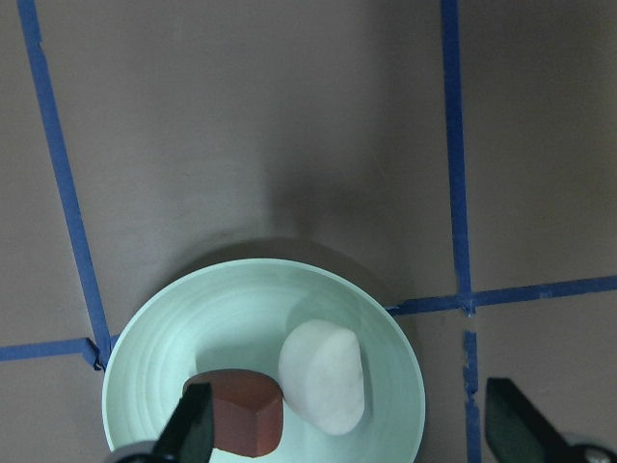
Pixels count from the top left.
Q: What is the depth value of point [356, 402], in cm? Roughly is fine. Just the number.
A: 27
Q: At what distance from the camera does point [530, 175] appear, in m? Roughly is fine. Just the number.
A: 0.28
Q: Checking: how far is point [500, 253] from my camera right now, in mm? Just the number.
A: 290
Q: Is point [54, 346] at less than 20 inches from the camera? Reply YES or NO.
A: YES
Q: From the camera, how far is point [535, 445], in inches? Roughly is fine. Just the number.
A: 4
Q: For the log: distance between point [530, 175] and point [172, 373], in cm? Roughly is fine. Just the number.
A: 26
